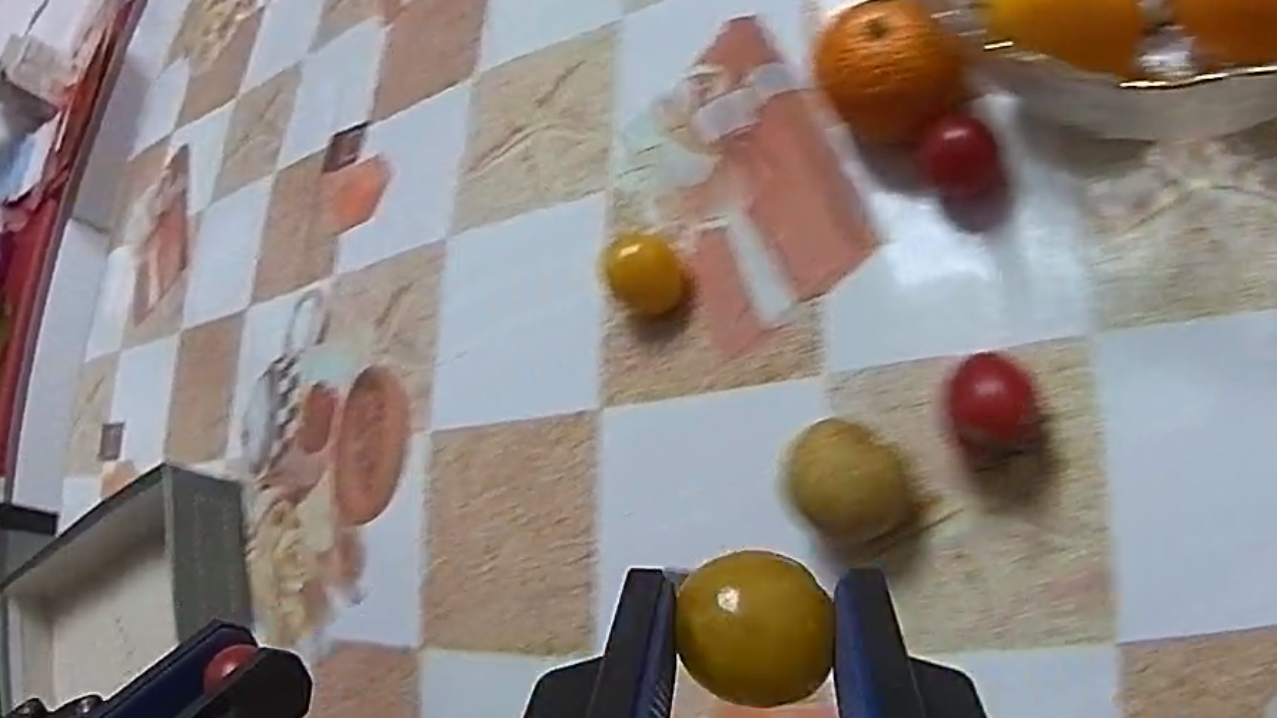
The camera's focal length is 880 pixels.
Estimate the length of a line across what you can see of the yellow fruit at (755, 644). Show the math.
True span ~ 2.2 cm
Edge pixels: (755, 551), (755, 705)
Span in the image = 705 - 551 = 154 px
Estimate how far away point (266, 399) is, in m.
0.308
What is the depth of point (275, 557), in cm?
28.3
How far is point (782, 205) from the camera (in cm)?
22.4
